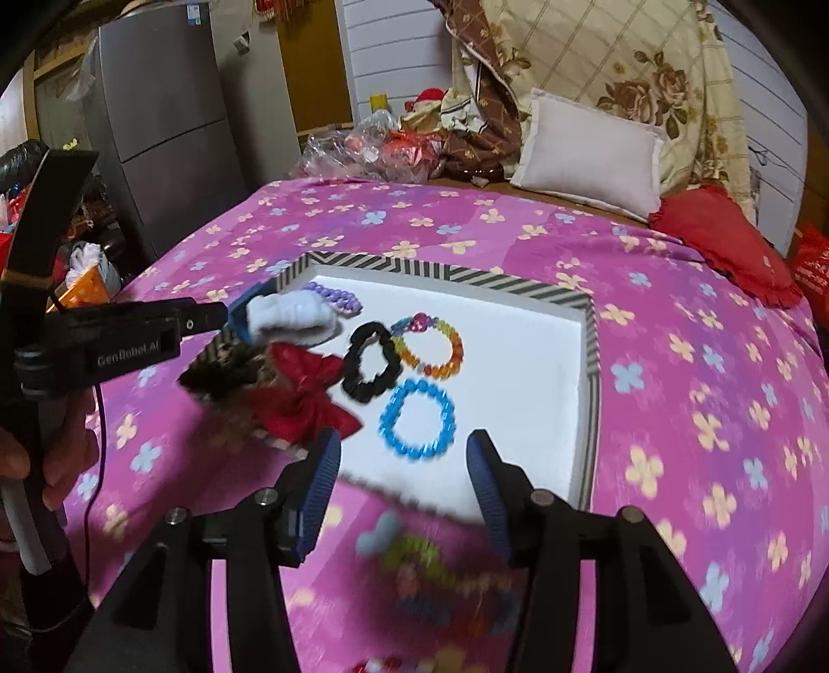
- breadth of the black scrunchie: 5cm
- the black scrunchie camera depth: 25cm
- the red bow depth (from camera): 21cm
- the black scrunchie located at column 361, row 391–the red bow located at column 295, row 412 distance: 6cm
